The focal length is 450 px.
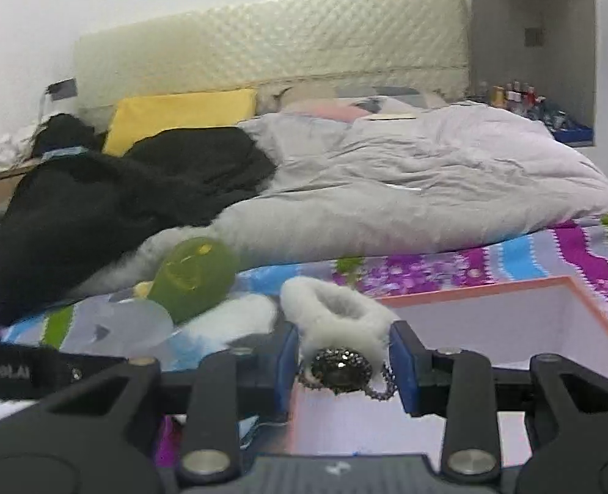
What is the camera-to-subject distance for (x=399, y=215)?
735 mm

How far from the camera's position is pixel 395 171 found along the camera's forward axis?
96.6cm

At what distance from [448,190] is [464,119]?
0.489m

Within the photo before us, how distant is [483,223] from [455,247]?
0.234ft

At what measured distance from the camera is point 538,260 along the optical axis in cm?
67.8

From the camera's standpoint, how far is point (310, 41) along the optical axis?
1.803m

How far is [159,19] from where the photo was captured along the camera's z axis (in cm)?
175.3

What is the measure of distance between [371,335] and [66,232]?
69.2 cm

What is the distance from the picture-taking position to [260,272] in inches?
28.44

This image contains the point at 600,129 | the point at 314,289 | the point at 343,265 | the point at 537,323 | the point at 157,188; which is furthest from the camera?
the point at 600,129

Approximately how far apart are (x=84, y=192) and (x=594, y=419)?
0.817m

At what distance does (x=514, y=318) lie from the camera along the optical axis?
472mm

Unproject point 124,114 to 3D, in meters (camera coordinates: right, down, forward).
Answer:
(-0.773, -0.554, 1.778)

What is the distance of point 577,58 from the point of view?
156.2 cm

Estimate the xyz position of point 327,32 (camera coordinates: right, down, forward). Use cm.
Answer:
(8.8, -91.6, 178.6)

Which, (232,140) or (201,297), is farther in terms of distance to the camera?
(232,140)

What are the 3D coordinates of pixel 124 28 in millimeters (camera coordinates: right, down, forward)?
(-826, -965, 1762)

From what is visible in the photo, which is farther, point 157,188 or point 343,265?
point 157,188

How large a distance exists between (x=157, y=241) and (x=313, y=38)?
1409 millimetres

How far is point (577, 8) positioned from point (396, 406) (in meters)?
1.843

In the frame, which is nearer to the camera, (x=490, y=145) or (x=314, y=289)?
(x=314, y=289)

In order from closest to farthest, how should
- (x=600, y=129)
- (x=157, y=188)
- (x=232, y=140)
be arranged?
(x=157, y=188) → (x=232, y=140) → (x=600, y=129)

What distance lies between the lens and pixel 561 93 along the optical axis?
1751 millimetres
